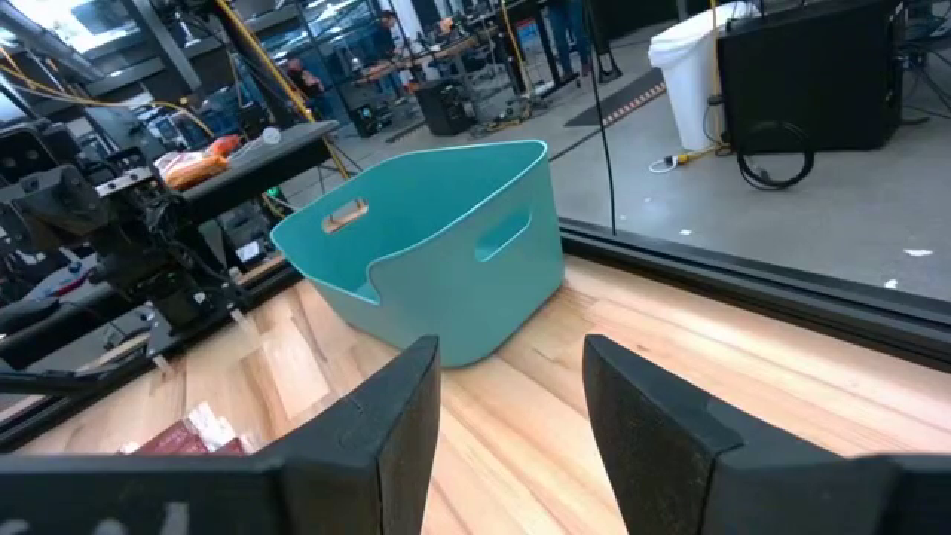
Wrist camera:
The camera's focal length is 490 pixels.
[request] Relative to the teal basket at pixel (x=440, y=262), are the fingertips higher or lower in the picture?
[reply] lower
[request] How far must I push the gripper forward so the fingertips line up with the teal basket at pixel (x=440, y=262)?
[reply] approx. 7.8 in
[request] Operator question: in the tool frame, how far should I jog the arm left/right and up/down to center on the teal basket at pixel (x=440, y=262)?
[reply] 1.2 in to the left and 1.9 in down
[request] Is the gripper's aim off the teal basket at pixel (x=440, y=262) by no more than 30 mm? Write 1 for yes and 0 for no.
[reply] 0
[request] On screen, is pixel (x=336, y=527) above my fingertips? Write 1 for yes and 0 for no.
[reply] 0
